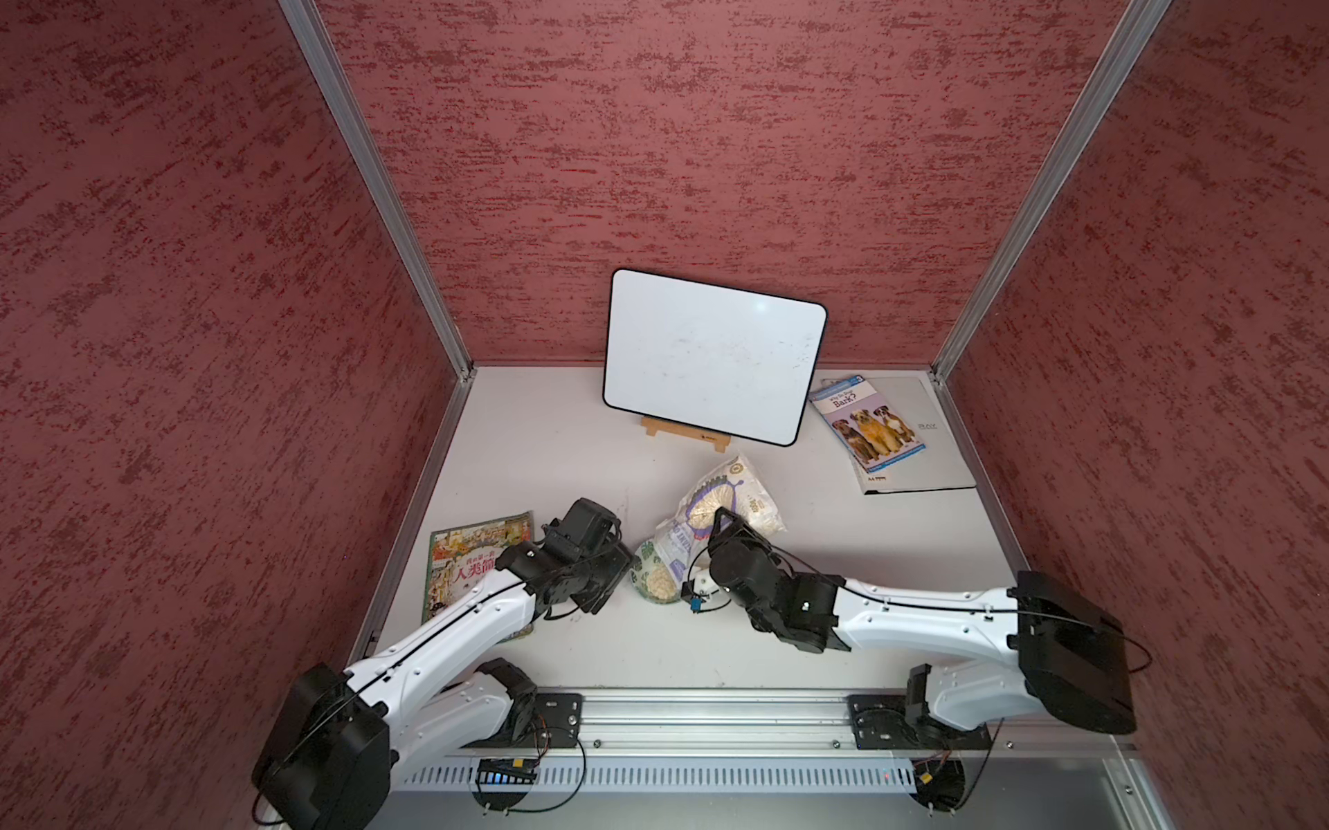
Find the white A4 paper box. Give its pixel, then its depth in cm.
(942, 459), 107.8 cm
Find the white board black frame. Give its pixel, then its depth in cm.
(740, 363), 98.3 cm
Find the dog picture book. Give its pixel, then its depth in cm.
(879, 438), 107.5 cm
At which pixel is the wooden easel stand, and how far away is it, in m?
(720, 441), 1.057 m
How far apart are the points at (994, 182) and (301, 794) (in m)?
1.258
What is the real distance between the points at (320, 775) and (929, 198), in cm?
116.6
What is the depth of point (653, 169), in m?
0.893
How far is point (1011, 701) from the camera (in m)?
0.519
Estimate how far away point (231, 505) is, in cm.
62.5
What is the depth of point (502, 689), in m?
0.640
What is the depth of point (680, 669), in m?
0.806
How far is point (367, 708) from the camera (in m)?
0.416
